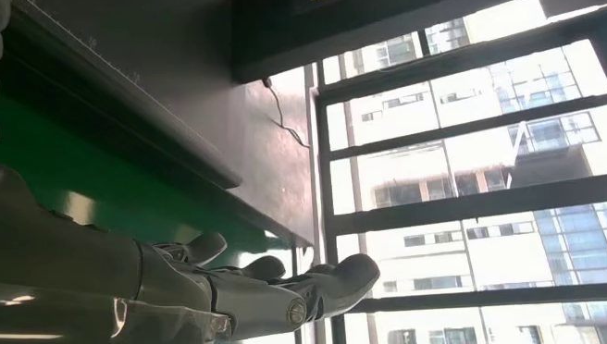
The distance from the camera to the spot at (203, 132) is 16.5 inches.
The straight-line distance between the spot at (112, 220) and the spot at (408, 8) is 15.2 inches.
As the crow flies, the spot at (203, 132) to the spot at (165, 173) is 3.3 inches.
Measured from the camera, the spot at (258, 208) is 23.2 inches away.
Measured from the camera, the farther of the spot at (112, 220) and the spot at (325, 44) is the spot at (325, 44).
